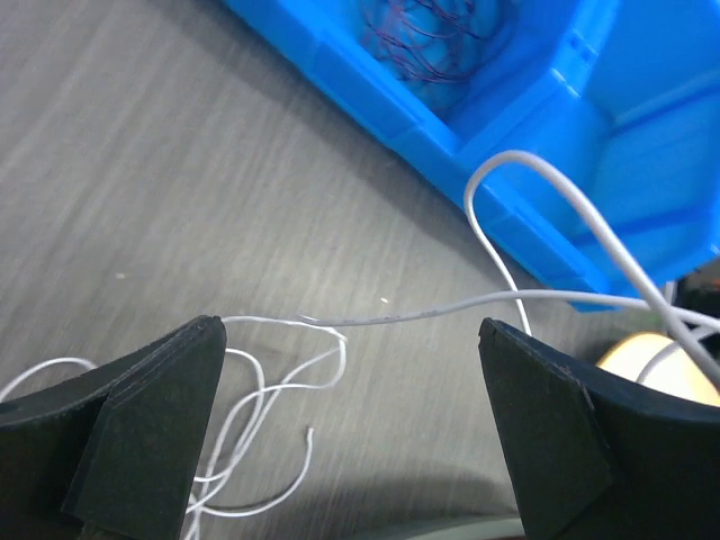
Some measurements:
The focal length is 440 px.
1. The spot at pixel (150, 279) or the blue bin at (630, 169), farther from camera?
The blue bin at (630, 169) is further away.
2. How far into the scene is the spot at pixel (80, 290), counting from the camera?
It's 21 cm away.
3. Now determine: the spot at pixel (405, 506) or the spot at pixel (107, 466), which is farther from the camera?
I'd go with the spot at pixel (405, 506).
4. Pick the farther one: the spot at pixel (92, 347) or the spot at pixel (586, 353).
The spot at pixel (586, 353) is further.
5. Along the viewing direction, how far away is the spot at pixel (65, 395)?
Around 8 cm.
6. Tell me the distance between the spot at pixel (80, 290) and the blue bin at (630, 169).
Best guess: 41 cm.
